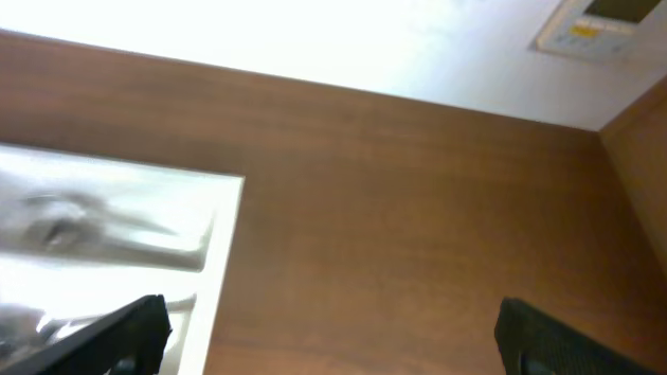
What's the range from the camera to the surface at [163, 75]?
54.0cm or so.

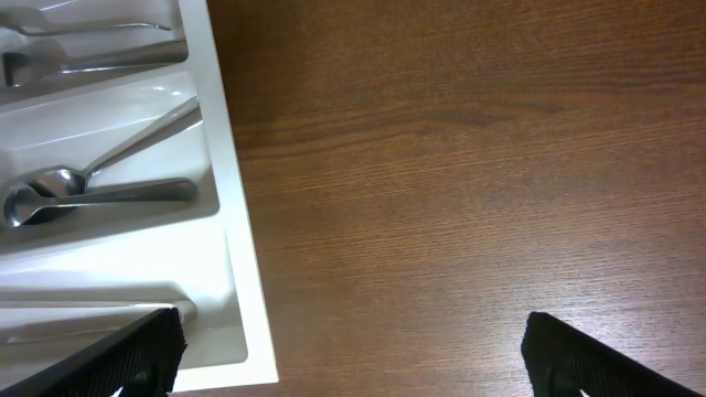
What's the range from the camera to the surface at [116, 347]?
7.0cm or so.

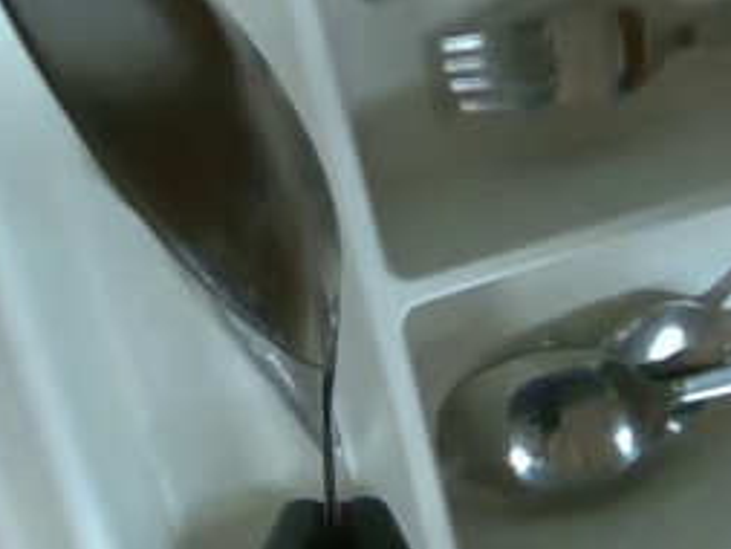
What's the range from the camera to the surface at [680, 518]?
28.1cm or so.

